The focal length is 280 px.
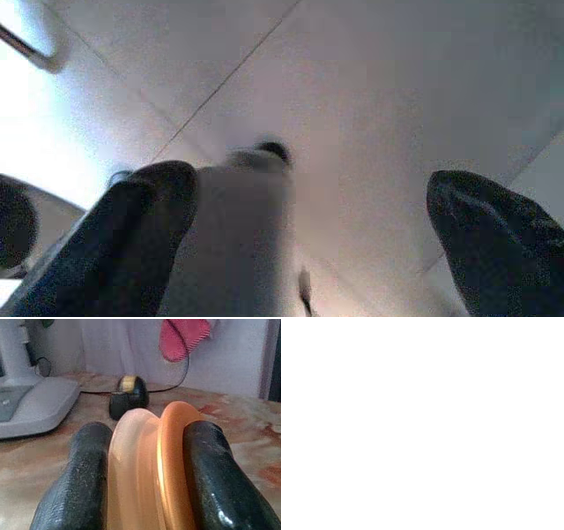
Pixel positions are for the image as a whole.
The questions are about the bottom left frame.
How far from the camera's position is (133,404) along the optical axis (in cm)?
51.0

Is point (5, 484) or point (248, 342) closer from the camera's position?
point (5, 484)

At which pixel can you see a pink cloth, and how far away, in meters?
(183, 320), 0.628 meters

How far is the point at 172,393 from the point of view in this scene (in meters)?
0.62

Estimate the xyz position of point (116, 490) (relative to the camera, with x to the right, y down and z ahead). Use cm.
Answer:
(-0.7, 2.0, 8.1)

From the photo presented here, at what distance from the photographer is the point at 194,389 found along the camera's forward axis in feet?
2.06

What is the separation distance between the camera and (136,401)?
51.1cm

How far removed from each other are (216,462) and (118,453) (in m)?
0.03

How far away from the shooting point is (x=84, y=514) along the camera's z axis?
2.26 inches

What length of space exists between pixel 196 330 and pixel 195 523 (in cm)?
61.0

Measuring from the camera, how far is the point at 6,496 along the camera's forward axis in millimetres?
332

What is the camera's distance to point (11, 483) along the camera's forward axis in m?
0.35

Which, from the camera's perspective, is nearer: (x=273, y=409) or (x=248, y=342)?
(x=273, y=409)

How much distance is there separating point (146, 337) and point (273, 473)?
51.0 centimetres

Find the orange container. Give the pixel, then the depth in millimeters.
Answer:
(160, 488), 74 millimeters

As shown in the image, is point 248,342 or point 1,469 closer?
point 1,469

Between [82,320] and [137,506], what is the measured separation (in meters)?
0.75

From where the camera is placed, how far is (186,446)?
84 millimetres

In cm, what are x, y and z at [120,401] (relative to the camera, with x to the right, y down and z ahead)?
(-3.6, -4.0, 49.5)
